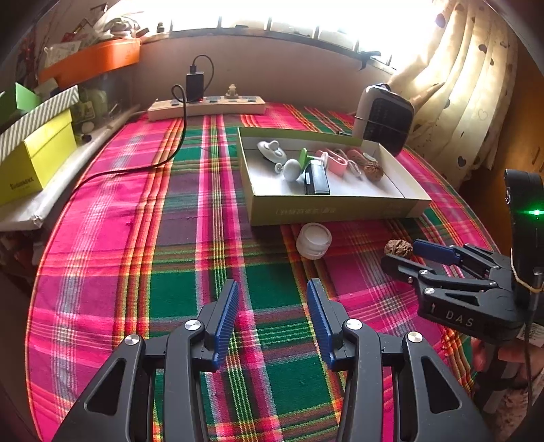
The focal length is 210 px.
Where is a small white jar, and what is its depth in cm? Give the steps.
Pixel: (313, 240)
Opposite edges: (305, 257), (321, 224)
Span in pixels = sqrt((321 - 305)**2 + (257 - 224)**2) = 37 px
Actual span ~ 3.1 cm
Distance = focal length * actual span / span in pixels = 210 * 3.1 / 37 = 17.6 cm
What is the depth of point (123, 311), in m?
0.116
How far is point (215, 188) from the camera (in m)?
0.217
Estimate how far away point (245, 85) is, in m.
0.489
